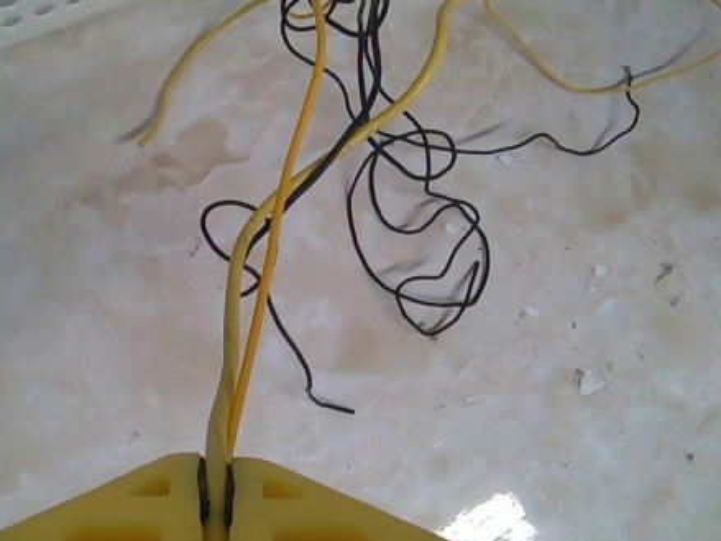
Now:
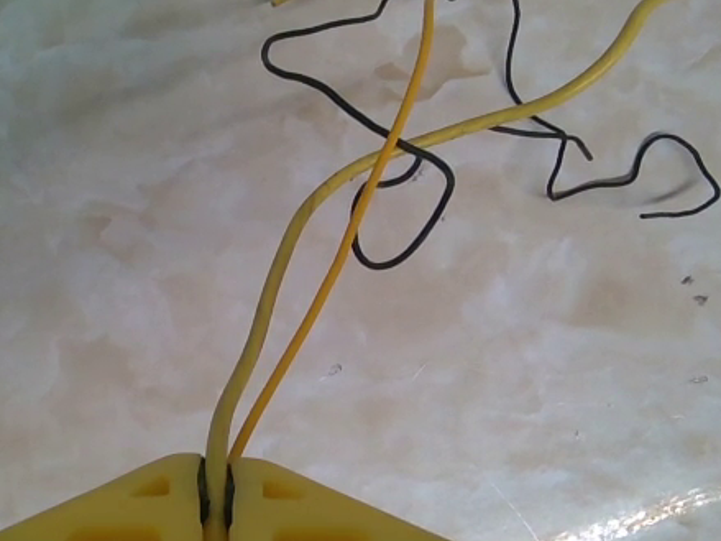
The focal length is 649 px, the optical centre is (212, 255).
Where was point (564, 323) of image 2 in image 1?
[329, 370]
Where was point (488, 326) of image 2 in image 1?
[267, 380]
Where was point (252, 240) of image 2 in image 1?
[45, 321]
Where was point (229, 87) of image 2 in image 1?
[16, 179]
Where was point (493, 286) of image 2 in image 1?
[268, 344]
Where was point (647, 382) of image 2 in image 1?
[401, 414]
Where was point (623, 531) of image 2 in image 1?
out of view
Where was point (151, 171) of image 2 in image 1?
out of view
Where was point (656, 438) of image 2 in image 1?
[412, 462]
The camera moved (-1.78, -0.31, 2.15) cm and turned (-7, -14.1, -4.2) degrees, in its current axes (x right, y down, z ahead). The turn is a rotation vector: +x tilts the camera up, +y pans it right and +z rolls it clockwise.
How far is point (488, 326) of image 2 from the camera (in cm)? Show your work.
In image 1: (267, 380)
Lens distortion: small
Corrected for the turn = (267, 380) rotated by (7, 14.1, 4.2) degrees = (425, 313)
Parallax in x = 425 - 488 = -63 px
Pixels from centre = 425 - 212 = 213 px
Depth = (focal length * move right - pixels from centre * move ahead) / parallax = (649 * (-1.78) - 213 * 2.15) / (-63) = (-1155.22 - 457.95) / (-63) = -1613.17 / (-63) = 25.6 cm
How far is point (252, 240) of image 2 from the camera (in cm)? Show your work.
In image 1: (45, 321)
Lens distortion: small
Corrected for the turn = (45, 321) rotated by (7, 14.1, 4.2) degrees = (207, 234)
Parallax in x = 207 - 252 = -45 px
Pixels from centre = 207 - 212 = -5 px
Depth = (focal length * move right - pixels from centre * move ahead) / parallax = (649 * (-1.78) - (-5) * 2.15) / (-45) = (-1155.22 - (-10.75)) / (-45) = -1144.47 / (-45) = 25.4 cm
